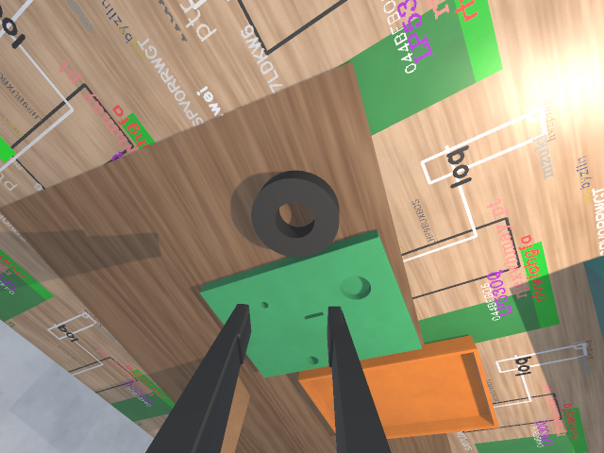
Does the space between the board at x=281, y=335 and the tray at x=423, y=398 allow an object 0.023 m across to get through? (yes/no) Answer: no
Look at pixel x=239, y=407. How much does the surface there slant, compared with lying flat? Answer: roughly 90°
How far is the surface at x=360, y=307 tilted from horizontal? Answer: roughly 0°
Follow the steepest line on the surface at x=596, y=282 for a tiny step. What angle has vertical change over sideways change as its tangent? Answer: roughly 90°
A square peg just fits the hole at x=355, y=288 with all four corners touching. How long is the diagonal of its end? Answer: roughly 0.028 m
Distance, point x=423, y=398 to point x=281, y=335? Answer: roughly 0.193 m
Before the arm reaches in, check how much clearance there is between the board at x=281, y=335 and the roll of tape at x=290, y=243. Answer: roughly 0.006 m
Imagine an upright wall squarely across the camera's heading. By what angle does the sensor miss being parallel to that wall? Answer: roughly 61°
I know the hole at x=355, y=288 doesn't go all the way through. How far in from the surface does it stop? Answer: roughly 0.007 m
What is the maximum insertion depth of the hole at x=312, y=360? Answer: roughly 0.008 m
